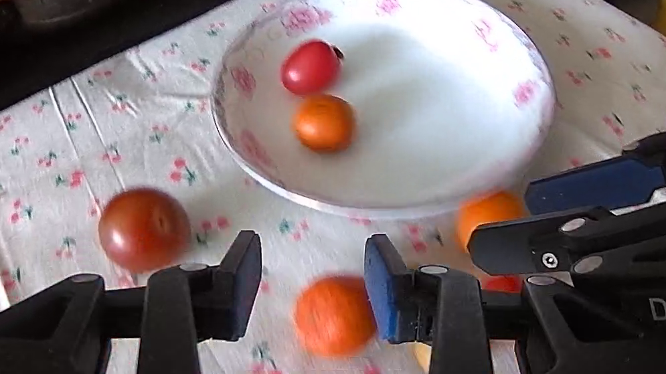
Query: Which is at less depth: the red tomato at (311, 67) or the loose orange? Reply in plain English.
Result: The loose orange is closer to the camera.
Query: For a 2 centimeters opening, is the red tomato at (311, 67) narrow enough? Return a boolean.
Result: False
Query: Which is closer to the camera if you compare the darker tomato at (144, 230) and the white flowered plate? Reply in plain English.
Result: The closer one is the darker tomato.
